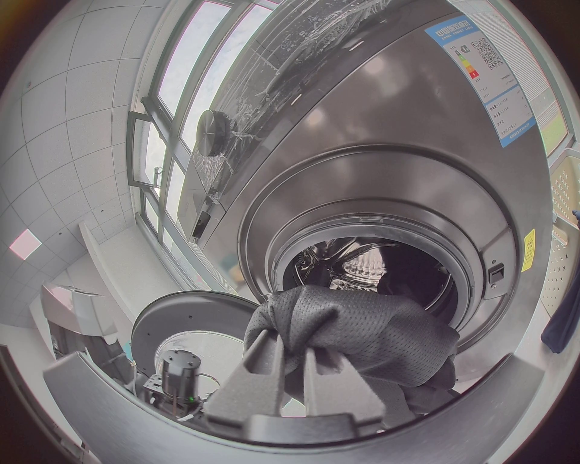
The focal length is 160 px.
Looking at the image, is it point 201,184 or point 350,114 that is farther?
point 201,184

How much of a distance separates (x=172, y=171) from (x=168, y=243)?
1945 millimetres

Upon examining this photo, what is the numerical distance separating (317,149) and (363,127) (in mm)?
44

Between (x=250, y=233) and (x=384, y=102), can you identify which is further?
(x=250, y=233)

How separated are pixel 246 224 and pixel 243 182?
0.068 m

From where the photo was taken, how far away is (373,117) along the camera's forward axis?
96 mm

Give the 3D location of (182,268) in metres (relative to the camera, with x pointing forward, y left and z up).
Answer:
(2.995, 2.382, -0.812)

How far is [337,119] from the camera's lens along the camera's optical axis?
0.357ft

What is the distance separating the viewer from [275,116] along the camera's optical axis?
0.126 metres

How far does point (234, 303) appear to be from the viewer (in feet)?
0.978

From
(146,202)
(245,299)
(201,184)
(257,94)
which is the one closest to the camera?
(257,94)

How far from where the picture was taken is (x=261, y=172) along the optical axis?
16.8cm

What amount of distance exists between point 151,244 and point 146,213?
702 millimetres

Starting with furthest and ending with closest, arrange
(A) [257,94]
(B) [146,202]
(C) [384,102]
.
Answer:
(B) [146,202] → (A) [257,94] → (C) [384,102]

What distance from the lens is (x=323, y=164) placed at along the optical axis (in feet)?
0.453

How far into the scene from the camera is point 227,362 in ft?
0.821

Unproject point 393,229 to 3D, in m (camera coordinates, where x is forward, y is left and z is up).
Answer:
(0.135, -0.100, 0.003)

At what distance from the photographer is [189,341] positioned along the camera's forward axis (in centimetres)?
25.5

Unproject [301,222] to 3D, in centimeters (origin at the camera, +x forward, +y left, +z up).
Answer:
(19.1, -1.3, 1.1)

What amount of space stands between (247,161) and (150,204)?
320.3 centimetres

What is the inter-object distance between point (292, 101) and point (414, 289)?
0.475 metres

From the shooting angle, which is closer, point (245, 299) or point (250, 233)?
point (250, 233)

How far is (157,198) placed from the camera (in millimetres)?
2199
